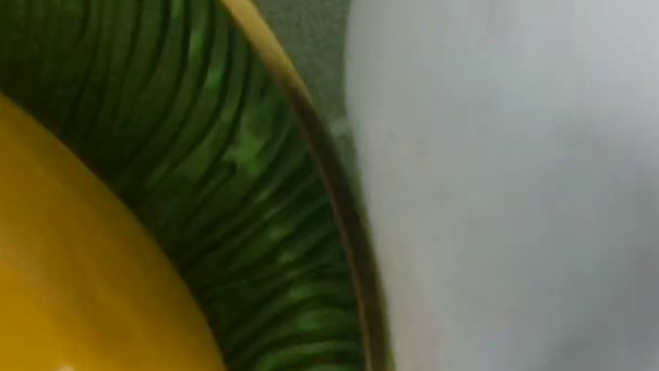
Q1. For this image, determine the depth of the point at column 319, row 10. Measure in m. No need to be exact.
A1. 0.18 m

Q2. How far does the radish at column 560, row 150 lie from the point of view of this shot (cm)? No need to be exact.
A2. 13 cm

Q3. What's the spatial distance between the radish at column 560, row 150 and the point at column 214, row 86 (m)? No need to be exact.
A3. 0.06 m

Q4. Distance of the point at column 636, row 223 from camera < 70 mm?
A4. No

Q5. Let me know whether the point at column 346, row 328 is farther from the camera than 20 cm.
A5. No

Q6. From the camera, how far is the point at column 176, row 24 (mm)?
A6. 165 mm

